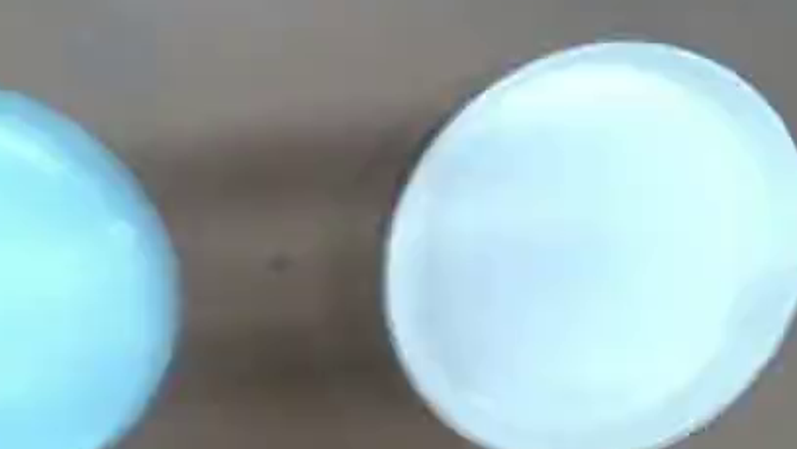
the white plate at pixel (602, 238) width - 189 mm.
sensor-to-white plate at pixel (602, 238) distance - 337 mm.
